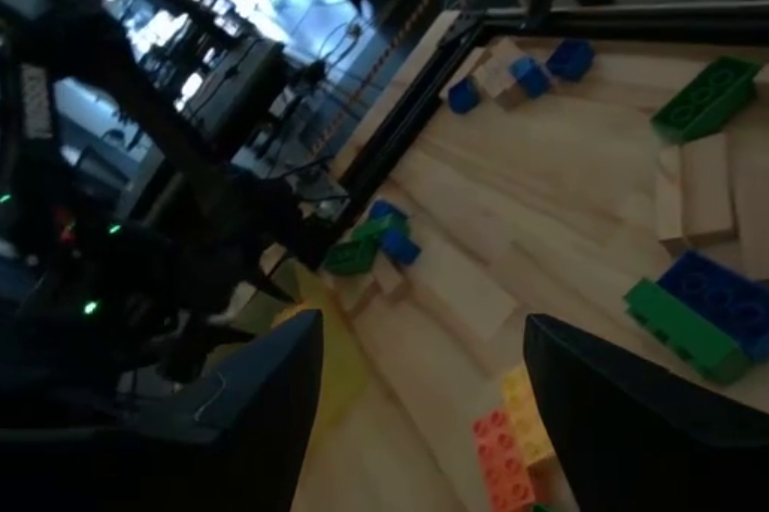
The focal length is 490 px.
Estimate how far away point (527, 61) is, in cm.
49.0
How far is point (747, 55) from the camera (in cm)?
34.8
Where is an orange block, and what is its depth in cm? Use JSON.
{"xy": [503, 487], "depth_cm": 30.3}
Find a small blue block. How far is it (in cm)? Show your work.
Position in the image: (748, 311)
Edges: (714, 323), (748, 280)
Apparent size = sqrt((748 - 714)^2 + (323 - 280)^2) = 55 px
Real size: about 3.0 cm
Distance = focal length * real size / apparent size = 490 * 3.0 / 55 = 26.7 cm
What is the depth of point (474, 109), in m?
0.575
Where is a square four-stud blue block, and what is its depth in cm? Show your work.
Position in the image: (526, 72)
Edges: (517, 58), (543, 93)
Apparent size = sqrt((543 - 517)^2 + (93 - 58)^2) = 44 px
Real size: about 4.5 cm
Distance = focal length * real size / apparent size = 490 * 4.5 / 44 = 50.1 cm
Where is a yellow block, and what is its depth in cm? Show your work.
Position in the image: (533, 439)
Edges: (510, 372), (541, 461)
Apparent size = sqrt((541 - 510)^2 + (461 - 372)^2) = 94 px
Real size: about 6.1 cm
Distance = focal length * real size / apparent size = 490 * 6.1 / 94 = 31.8 cm
